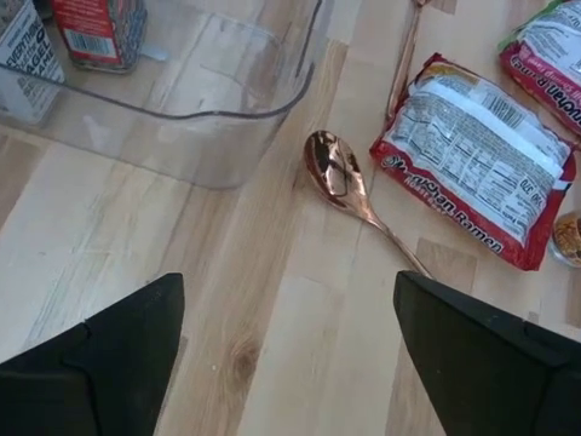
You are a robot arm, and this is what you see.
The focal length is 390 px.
Q: Q: how far are the fingertips from the copper spoon at (328, 156)? (Unit: cm) Just the number.
A: 17.1
